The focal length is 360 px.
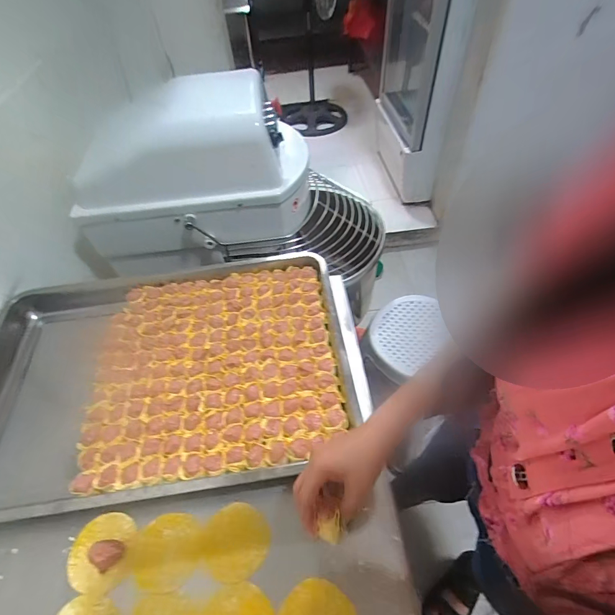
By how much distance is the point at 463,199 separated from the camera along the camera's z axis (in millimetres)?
1502

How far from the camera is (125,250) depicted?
835 mm

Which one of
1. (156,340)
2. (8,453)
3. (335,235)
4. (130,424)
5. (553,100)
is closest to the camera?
(130,424)

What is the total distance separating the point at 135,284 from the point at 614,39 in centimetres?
156.6

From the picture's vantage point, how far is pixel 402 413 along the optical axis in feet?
1.294

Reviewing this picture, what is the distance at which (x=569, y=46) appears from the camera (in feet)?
3.569

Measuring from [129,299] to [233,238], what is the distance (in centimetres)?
27.2

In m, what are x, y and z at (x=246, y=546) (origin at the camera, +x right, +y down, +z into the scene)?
(-0.076, 0.296, 0.444)

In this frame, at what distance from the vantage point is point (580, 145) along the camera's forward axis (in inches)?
53.69

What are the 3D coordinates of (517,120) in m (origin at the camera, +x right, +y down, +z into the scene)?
(0.735, -0.654, 1.255)

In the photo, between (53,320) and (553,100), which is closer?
(53,320)

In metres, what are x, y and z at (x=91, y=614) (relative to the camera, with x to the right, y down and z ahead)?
(-0.246, 0.348, 0.407)

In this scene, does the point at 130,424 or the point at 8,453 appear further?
the point at 8,453

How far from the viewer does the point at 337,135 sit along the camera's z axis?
2458 millimetres

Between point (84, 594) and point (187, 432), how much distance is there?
205 mm

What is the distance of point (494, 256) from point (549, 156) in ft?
1.472

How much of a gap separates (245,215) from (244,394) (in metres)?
0.421

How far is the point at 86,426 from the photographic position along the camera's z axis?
520 millimetres

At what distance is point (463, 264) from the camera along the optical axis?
1705mm

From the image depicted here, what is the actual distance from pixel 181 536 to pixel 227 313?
1.091ft

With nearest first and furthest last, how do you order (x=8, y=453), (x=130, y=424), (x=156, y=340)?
1. (x=130, y=424)
2. (x=156, y=340)
3. (x=8, y=453)

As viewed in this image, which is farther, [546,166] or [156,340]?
[546,166]

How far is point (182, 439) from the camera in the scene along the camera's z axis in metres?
0.500
